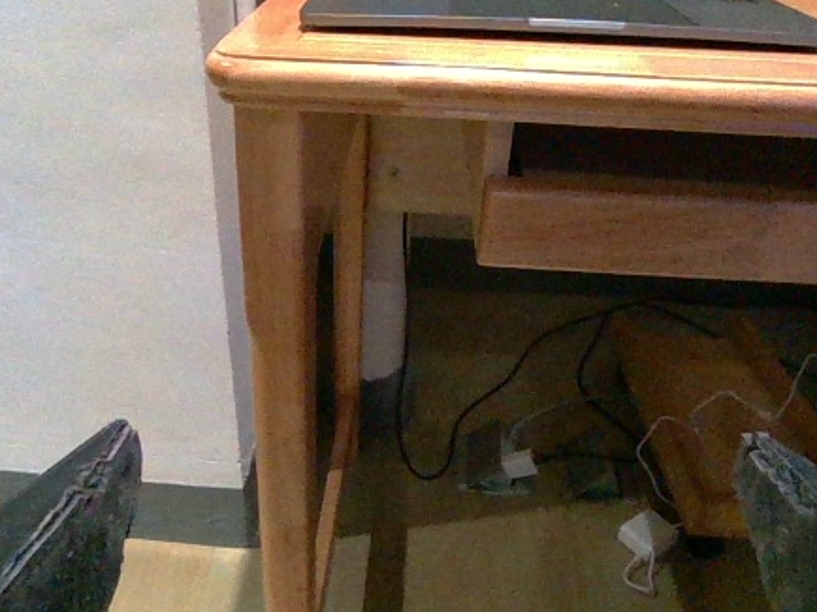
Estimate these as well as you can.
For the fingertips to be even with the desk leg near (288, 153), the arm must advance 302 mm.
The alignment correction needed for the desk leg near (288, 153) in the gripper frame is 51 mm left and 63 mm down.
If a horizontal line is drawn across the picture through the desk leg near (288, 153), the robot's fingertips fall below it.
